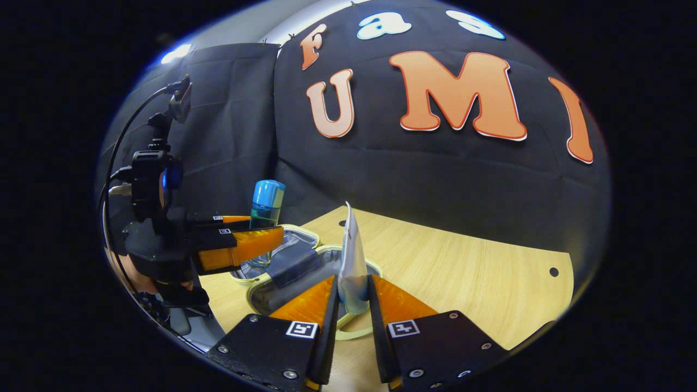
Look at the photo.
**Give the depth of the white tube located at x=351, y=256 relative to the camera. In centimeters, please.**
roughly 12.1 cm

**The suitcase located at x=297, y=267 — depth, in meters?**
roughly 0.376 m

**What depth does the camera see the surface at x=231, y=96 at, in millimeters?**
roughly 528 mm

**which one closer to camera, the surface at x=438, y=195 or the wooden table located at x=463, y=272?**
the wooden table located at x=463, y=272

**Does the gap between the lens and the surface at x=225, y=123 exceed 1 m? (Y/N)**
N

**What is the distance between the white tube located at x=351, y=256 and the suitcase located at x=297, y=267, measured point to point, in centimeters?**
roughly 31.5 cm

